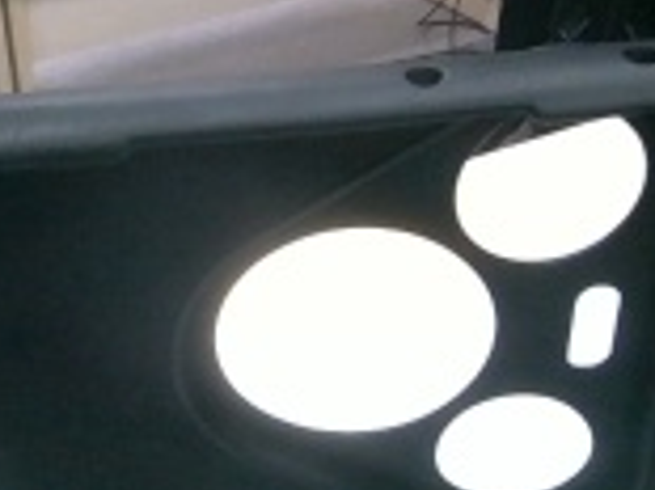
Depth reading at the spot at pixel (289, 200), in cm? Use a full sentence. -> The spot at pixel (289, 200) has a depth from the camera of 7.8 centimeters.
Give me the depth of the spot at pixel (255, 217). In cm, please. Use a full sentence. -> From the viewpoint of this photo, the spot at pixel (255, 217) is 7.8 centimeters away.
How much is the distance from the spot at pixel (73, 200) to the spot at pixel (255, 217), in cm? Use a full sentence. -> The straight-line distance between the spot at pixel (73, 200) and the spot at pixel (255, 217) is 1.5 centimeters.
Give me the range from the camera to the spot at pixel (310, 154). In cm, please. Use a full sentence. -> The spot at pixel (310, 154) lies at roughly 7.5 centimeters from the camera.
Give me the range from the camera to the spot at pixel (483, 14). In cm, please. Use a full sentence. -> The camera is separated from the spot at pixel (483, 14) by 219.3 centimeters.
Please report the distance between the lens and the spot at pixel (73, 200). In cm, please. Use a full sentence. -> The spot at pixel (73, 200) lies at roughly 7.5 centimeters from the camera.
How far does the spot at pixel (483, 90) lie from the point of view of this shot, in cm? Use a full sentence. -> The scene depth at the spot at pixel (483, 90) is 7.5 centimeters.
